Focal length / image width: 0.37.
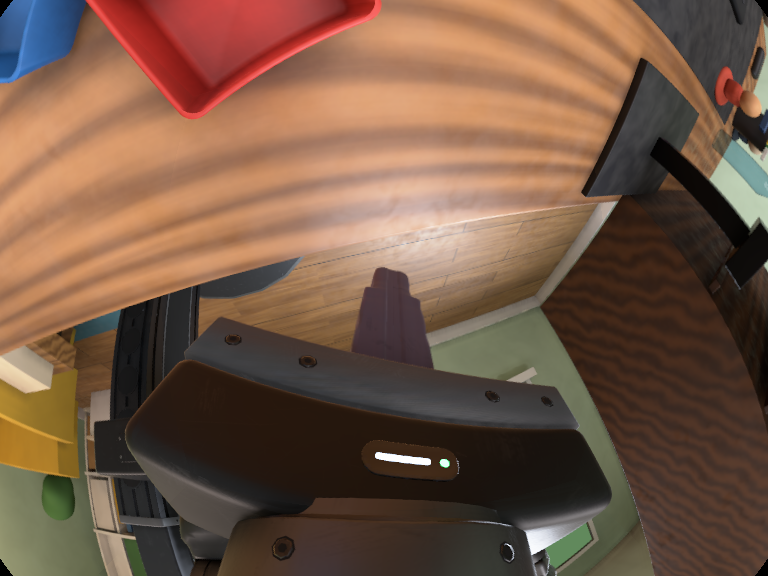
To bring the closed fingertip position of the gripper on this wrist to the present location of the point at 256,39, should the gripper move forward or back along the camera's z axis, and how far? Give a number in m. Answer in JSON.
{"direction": "back", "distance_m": 0.093}

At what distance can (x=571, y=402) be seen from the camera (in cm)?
220.2

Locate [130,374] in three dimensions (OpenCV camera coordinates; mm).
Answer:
(-488, 166, 372)

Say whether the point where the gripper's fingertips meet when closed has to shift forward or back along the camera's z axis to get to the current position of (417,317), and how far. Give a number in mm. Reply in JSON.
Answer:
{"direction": "back", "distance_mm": 59}

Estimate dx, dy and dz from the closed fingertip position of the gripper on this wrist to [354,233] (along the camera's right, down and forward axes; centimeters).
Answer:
(-2.8, -4.5, 5.1)

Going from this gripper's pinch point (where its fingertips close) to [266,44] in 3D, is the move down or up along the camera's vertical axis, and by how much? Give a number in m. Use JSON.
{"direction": "up", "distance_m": 0.122}

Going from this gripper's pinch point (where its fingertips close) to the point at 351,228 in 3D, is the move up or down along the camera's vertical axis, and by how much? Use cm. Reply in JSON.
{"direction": "up", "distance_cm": 4.8}

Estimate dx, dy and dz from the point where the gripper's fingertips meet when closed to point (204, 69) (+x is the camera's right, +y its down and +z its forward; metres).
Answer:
(-0.095, -0.111, -0.092)

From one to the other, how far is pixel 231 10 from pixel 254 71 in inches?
2.25

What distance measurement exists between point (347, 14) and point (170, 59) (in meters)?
0.086

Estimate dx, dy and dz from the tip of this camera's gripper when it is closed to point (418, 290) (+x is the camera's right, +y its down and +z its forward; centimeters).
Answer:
(22.6, 1.8, 168.2)

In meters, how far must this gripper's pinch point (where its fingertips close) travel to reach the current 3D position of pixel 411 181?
0.088

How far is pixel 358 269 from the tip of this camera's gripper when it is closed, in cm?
130.4

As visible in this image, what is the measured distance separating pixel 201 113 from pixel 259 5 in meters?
0.069

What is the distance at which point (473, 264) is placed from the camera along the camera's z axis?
6.047 feet

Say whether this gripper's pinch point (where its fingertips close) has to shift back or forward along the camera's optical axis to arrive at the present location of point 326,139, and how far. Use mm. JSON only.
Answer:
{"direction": "back", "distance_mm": 26}

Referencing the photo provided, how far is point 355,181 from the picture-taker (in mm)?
194

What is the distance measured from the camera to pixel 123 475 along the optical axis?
7.57 inches

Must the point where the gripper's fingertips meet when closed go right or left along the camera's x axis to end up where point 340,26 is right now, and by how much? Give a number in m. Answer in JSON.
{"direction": "left", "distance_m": 0.019}

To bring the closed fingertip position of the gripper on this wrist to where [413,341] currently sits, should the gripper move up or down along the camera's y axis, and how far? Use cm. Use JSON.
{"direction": "down", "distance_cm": 2.2}
